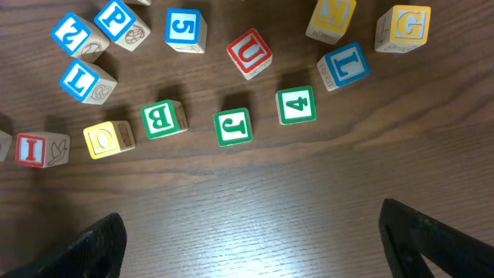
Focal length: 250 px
### If you swept your eyes up from the bottom edge of the picture, which of the block near (402, 29) or the wooden cube near (109, 136) would you come to first?
A. the block B. the wooden cube
B

### If a curtain were drawn across the photo starting from the left edge, would the block near (402, 29) be hidden before the centre is?
A. no B. yes
A

### If a laser pointer's dot moved from the wooden cube near (109, 136) to the block near (402, 29) on a screen displaying this picture, would it travel right or left?
A. left B. right
B

### To tow the wooden cube near (109, 136) toward the nearer side edge of the picture, do you pull it right?
A. yes B. no
B

